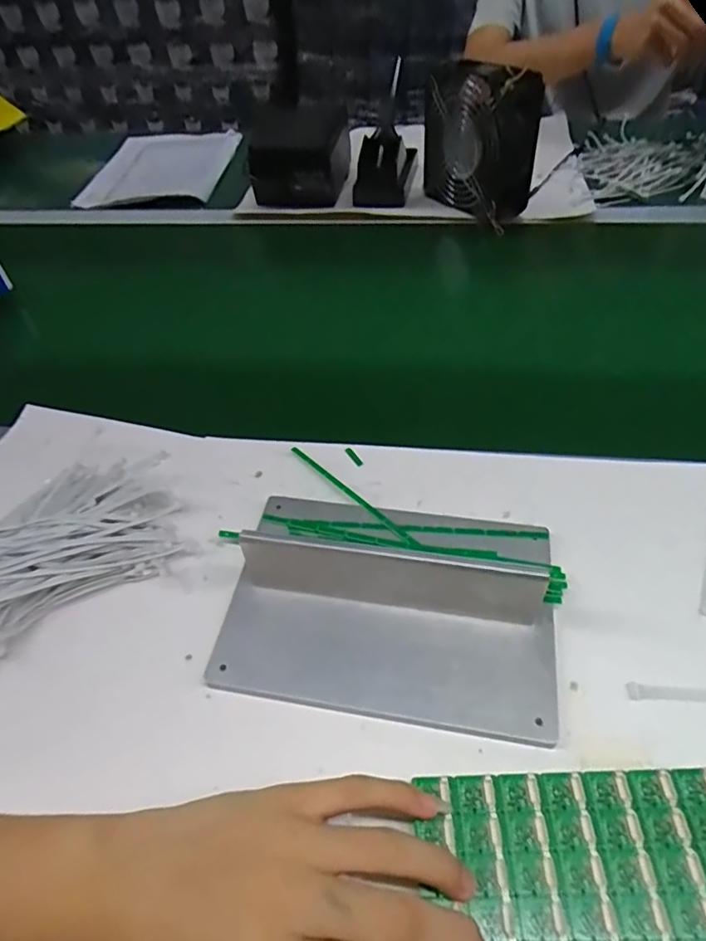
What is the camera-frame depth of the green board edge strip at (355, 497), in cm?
40.3
